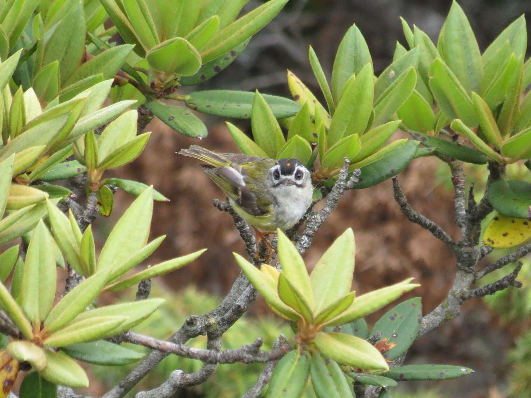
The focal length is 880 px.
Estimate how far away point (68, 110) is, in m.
0.397
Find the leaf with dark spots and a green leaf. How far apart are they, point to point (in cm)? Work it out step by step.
Leaf with dark spots: pixel (426, 372), depth: about 44.7 cm
Green leaf: pixel (238, 104), depth: about 50.9 cm
Difference in the image plane: about 17.4 cm
Depth difference = 50.9 - 44.7 = 6.2 cm
Straight-line distance = sqrt(difference in the image plane^2 + depth difference^2) = sqrt(17.4^2 + 6.2^2) = 18.5 cm
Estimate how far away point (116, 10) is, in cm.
47.9
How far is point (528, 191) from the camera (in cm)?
49.3
